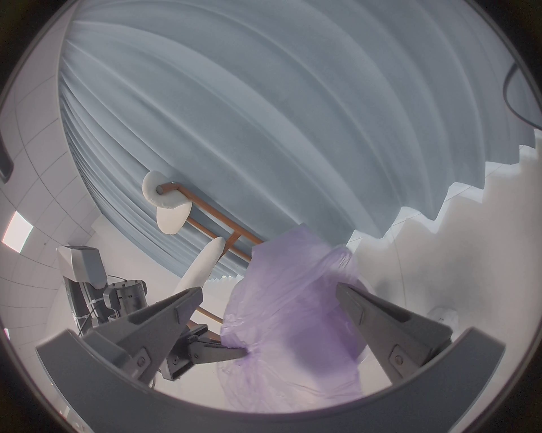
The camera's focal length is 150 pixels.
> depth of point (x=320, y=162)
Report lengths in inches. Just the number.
13.4
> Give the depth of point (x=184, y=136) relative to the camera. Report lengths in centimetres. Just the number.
43.7
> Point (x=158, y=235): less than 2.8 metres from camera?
Yes
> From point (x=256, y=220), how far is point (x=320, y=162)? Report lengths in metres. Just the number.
0.331
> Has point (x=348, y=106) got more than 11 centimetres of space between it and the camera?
Yes
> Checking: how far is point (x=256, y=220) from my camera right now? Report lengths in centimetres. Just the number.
57.6
